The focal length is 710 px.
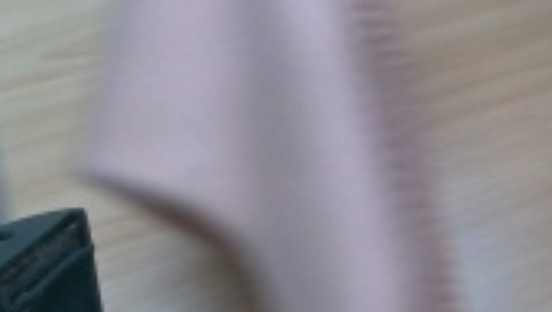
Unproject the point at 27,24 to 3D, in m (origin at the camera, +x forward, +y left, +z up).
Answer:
(0.296, 0.092, 0.048)

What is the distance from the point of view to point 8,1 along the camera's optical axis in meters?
0.30

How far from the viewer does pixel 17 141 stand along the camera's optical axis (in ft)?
0.89

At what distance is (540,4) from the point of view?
27.5cm

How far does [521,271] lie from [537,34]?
3.92 inches

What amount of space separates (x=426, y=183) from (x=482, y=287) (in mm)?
42

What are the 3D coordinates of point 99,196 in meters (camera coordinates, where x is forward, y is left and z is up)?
(0.254, 0.059, -0.015)

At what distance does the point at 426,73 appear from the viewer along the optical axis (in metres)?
0.26

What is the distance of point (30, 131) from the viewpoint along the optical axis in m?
0.27

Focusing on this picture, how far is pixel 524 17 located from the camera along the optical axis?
27.2 cm

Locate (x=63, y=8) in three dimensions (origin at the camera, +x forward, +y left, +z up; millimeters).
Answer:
(298, 79, 55)

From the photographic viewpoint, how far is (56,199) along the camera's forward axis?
0.26 metres

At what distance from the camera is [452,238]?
0.23 m

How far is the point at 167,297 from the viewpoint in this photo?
9.16 inches
